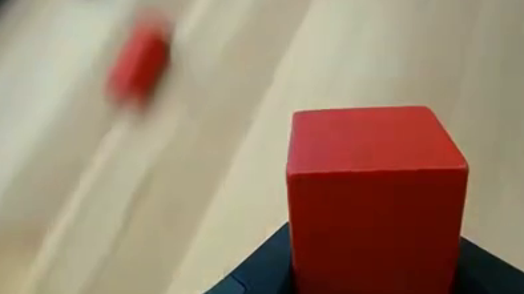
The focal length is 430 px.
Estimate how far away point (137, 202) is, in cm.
30.1
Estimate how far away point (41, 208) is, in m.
0.297
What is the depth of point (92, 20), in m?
0.357
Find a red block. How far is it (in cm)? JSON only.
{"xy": [378, 168], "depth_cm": 7.0}
